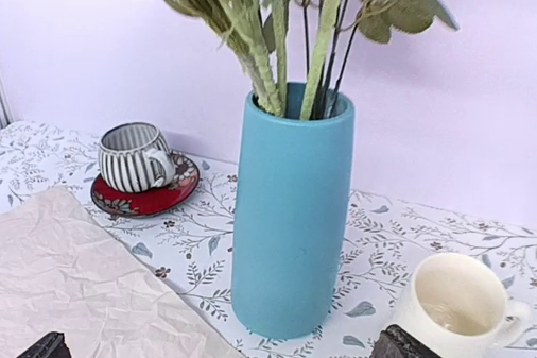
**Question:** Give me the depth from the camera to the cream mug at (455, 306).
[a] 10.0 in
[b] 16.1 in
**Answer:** [a]

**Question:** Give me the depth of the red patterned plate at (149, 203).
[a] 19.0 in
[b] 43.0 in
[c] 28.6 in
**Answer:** [a]

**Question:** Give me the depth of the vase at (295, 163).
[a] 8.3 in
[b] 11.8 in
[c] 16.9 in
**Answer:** [a]

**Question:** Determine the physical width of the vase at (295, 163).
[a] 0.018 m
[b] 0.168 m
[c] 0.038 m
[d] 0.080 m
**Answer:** [d]

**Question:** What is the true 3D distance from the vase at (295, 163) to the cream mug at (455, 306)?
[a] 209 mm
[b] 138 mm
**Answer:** [a]

